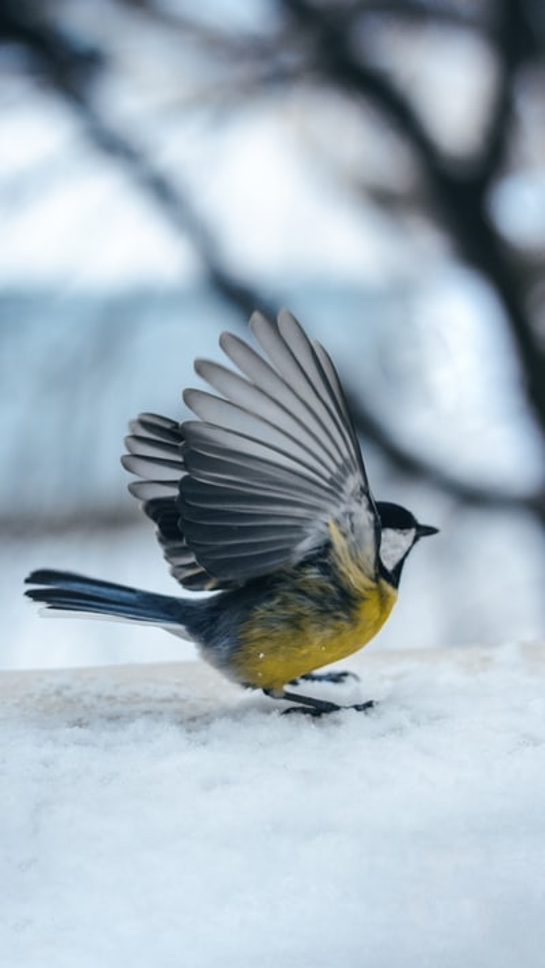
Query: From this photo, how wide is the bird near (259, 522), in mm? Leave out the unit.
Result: 132
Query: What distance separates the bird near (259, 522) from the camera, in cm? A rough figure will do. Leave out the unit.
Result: 61
